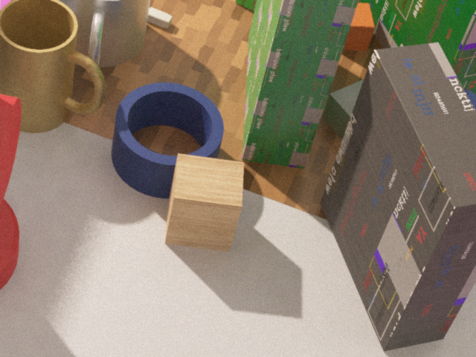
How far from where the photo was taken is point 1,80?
108.1 cm

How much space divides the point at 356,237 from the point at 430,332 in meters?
0.101

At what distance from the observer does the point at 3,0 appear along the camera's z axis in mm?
2435

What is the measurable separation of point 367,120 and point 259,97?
0.116 meters

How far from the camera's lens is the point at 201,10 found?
4.111 feet

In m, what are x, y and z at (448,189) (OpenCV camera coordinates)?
(0.153, 0.008, 0.885)

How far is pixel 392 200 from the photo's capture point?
3.189 ft

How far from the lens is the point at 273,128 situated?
110.0cm

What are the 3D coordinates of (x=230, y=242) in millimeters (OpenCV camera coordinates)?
(-7, 56, 1060)

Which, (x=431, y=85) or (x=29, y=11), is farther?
(x=29, y=11)

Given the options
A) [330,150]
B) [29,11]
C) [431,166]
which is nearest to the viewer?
[431,166]

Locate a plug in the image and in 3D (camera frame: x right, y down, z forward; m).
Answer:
[159,18], at (-0.078, -0.160, 1.221)

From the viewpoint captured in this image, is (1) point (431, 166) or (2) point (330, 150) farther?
(2) point (330, 150)

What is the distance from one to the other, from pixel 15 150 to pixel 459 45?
433 millimetres

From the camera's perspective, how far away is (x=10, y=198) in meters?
1.068

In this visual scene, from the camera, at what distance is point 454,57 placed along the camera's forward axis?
45.06 inches

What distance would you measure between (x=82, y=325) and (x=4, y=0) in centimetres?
154.9

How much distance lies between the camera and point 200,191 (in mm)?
1022
